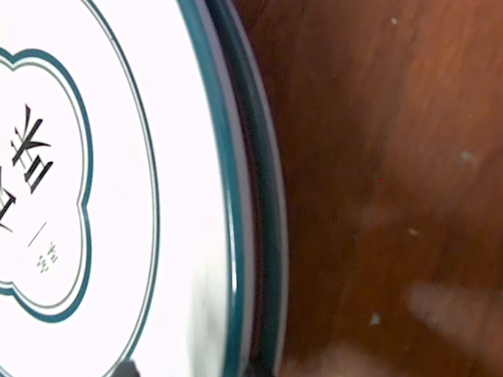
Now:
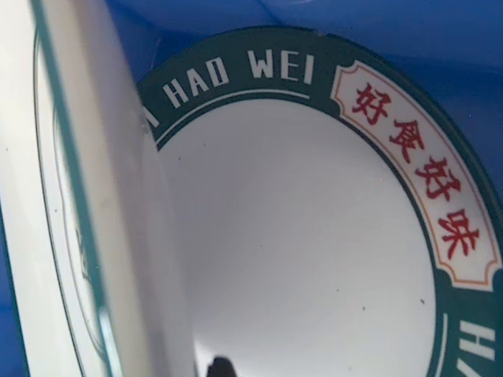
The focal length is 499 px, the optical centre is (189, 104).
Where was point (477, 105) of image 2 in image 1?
out of view
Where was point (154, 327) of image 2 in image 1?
moved
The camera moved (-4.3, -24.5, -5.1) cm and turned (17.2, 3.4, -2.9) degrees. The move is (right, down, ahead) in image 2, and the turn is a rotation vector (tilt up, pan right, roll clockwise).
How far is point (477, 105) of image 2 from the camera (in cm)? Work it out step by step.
In image 1: out of view, so can't triangulate
Depth ≈ 19.9 cm
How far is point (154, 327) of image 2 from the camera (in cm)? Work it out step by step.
In image 1: it moved, so can't triangulate
Depth ≈ 6.5 cm
